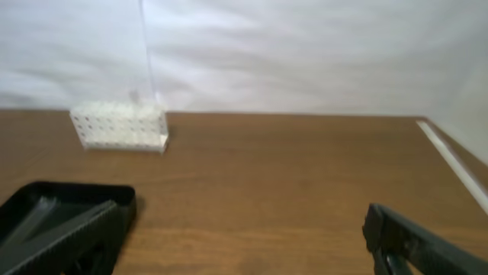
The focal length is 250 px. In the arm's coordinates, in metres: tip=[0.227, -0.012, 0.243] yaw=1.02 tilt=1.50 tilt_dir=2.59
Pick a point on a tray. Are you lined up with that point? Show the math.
Tray: pixel (76, 189)
Where the gripper would land, going straight down: below the image
Error right in the image ≈ -0.269 m
Error up in the image ≈ 0.226 m
Image right, in the arm's axes = (cos(yaw), sin(yaw)) = (cos(1.02), sin(1.02)) = (0.523, 0.852)
Image up, in the arm's axes = (-sin(yaw), cos(yaw)) = (-0.852, 0.523)
Move = error right × image right + error up × image up = -0.269 × (0.523, 0.852) + 0.226 × (-0.852, 0.523) = (-0.333, -0.111) m
New position = tip + move = (0.227, -0.012) + (-0.333, -0.111) = (-0.106, -0.123) m
Length of the move = √((-0.333)² + (-0.111)²) = 0.351 m
Lined up (within 0.02 m)? 0.351 ≥ 0.02, so no
